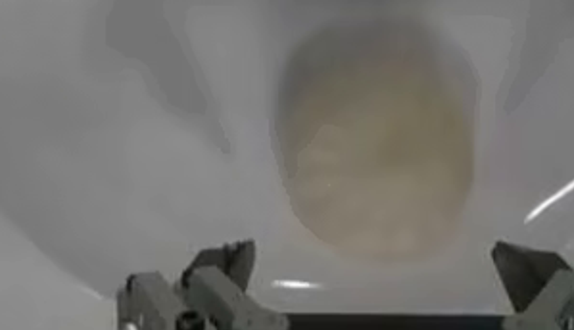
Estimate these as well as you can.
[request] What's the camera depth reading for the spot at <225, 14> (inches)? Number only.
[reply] 10.2
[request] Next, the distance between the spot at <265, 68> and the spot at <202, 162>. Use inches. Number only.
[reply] 1.9
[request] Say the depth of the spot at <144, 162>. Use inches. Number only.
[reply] 10.8
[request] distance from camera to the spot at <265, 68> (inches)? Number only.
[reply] 10.5
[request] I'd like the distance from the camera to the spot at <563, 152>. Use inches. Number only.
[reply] 11.3
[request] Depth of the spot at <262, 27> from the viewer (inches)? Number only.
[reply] 10.3
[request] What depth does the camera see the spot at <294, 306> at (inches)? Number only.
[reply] 11.7
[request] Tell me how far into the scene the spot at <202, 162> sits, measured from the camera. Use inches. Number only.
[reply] 10.8
